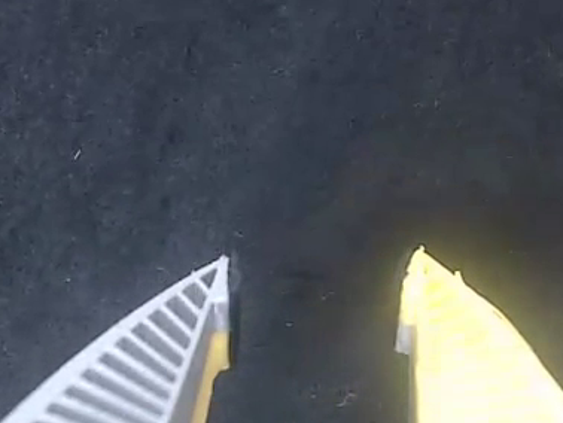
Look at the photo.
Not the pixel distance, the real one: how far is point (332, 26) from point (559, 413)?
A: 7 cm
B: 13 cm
B: 13 cm

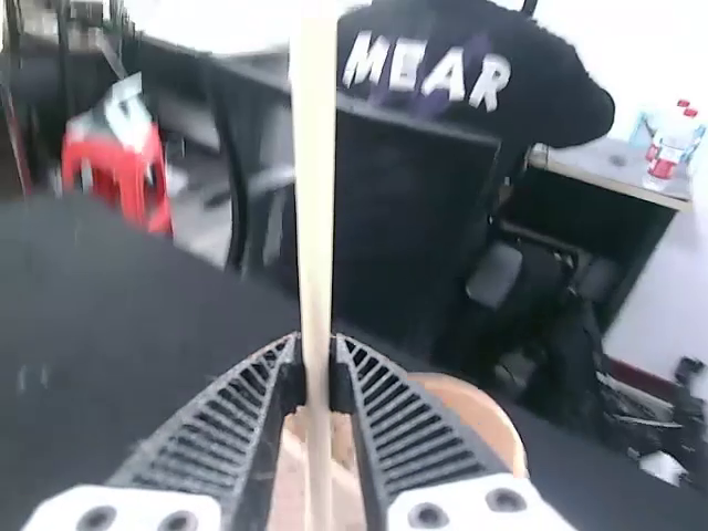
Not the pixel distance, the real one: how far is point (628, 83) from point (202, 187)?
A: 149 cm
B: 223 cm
A: 149 cm

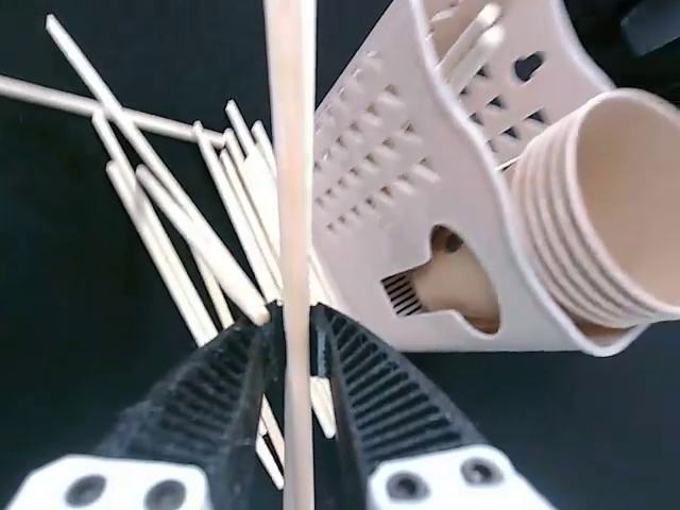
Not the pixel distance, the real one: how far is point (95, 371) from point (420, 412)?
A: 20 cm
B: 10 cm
A: 20 cm

